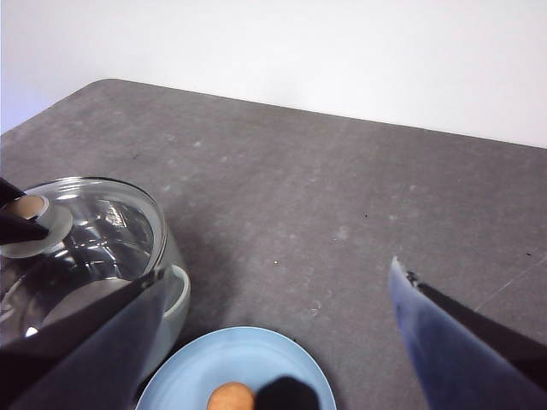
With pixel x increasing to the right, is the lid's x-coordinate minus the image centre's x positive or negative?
negative
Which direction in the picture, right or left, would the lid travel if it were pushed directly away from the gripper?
left
